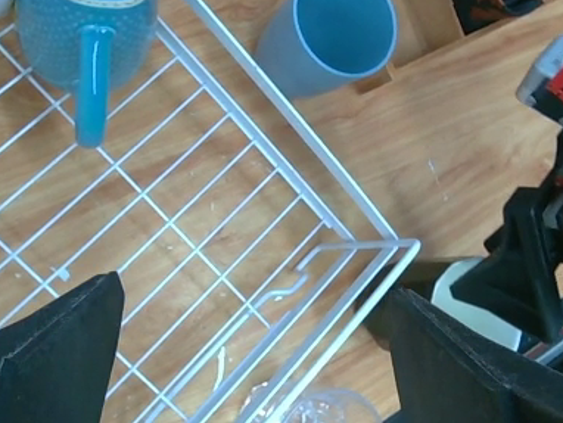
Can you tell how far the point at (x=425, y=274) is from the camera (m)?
0.406 metres.
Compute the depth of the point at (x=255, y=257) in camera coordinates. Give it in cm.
45.6 centimetres.
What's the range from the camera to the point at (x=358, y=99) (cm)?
50.7 centimetres.
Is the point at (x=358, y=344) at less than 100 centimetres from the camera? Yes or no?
Yes.
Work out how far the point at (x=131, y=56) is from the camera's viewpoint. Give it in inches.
12.8 inches.
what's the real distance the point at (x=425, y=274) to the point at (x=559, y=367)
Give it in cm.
23.1 centimetres.
